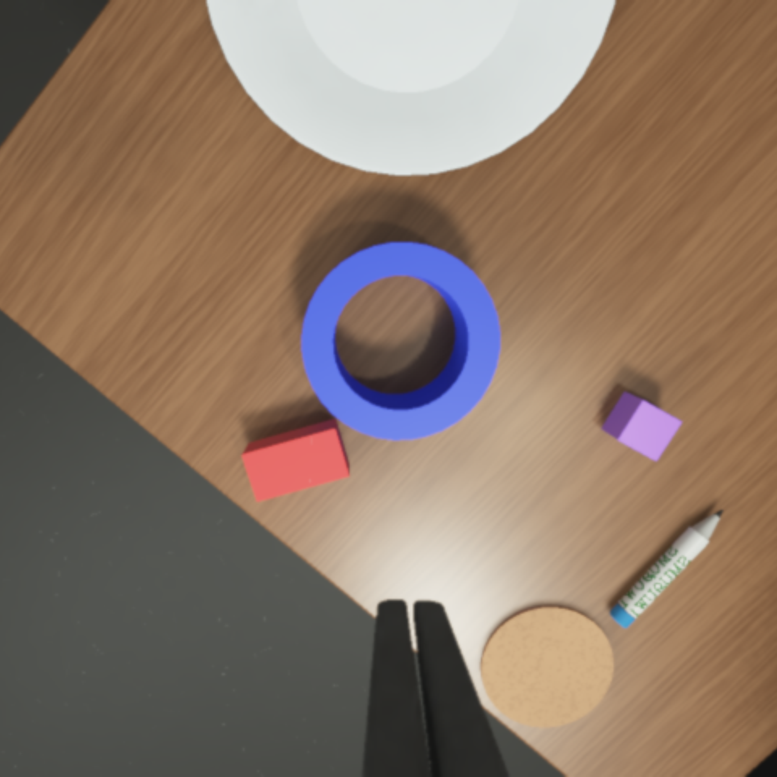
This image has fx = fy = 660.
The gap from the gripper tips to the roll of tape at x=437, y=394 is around 271 millimetres.
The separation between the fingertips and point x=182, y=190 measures 343 millimetres.
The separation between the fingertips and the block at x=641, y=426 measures 324 millimetres.
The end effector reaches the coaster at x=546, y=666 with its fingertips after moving 118 millimetres right, 218 millimetres down and 296 millimetres forward.
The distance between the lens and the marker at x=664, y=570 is 430 millimetres.
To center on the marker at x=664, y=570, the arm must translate right.
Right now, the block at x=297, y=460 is 286 millimetres from the gripper tips.
